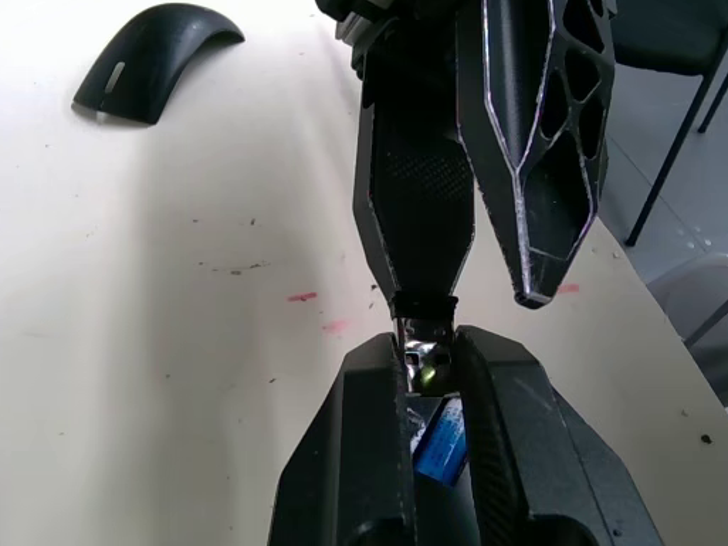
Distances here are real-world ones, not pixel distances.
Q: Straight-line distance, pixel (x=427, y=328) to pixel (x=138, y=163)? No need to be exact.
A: ~9 inches
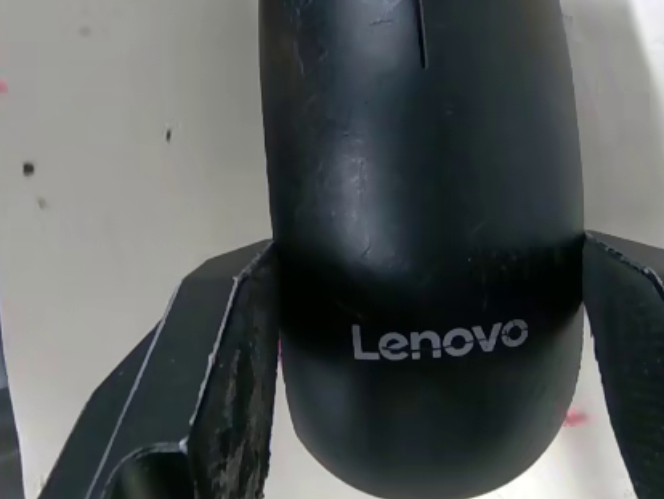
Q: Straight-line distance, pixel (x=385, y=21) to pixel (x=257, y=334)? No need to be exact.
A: ~2 inches
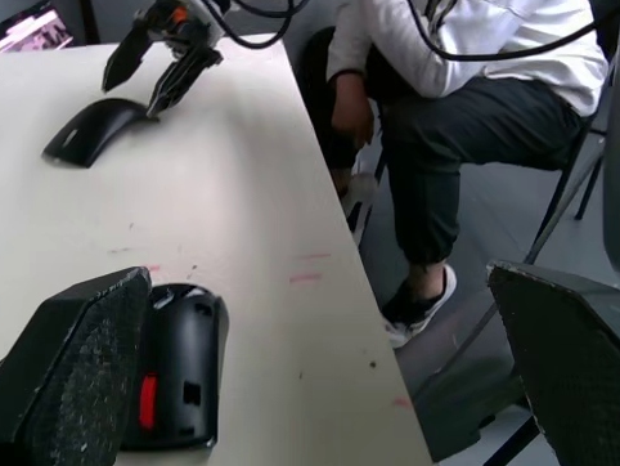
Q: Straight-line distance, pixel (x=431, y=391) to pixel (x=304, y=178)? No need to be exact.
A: ~9 inches
